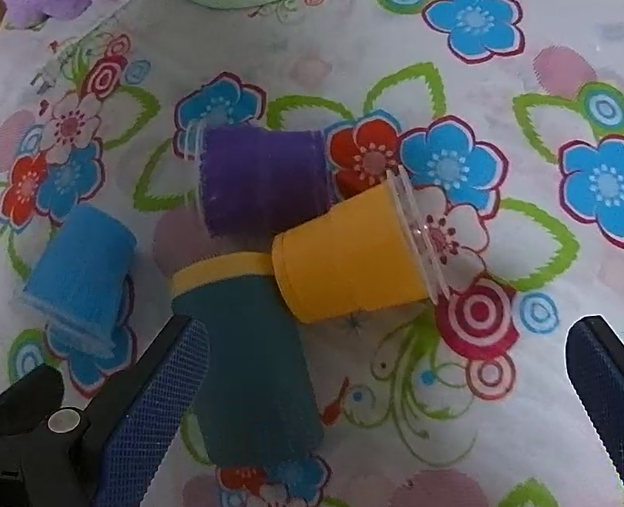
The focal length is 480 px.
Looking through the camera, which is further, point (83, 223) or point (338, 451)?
point (83, 223)

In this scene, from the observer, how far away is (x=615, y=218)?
27.0 centimetres

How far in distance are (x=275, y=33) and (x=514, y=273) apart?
271 millimetres

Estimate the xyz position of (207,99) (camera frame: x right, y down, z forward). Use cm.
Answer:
(-8.6, -12.0, 35.7)

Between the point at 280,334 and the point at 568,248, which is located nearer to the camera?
the point at 280,334

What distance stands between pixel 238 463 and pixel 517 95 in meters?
0.306

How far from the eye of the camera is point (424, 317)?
0.908 feet

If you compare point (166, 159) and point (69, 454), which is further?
point (166, 159)

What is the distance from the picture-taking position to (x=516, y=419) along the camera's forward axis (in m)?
0.247

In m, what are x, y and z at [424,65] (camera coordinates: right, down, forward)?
(0.084, -0.142, 0.333)

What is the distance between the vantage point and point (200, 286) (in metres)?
0.246

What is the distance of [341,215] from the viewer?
242 mm

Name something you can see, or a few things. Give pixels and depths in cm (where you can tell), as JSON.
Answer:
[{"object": "yellow band", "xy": [223, 271]}, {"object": "purple cup", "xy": [263, 176], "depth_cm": 26.0}, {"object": "orange cup", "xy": [352, 257], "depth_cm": 23.2}]

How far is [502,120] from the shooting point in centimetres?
30.7

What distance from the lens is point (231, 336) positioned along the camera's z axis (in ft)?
0.782

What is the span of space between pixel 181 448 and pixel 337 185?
0.662ft

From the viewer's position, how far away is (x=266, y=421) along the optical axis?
22.7 centimetres

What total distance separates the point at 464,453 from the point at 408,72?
0.269m
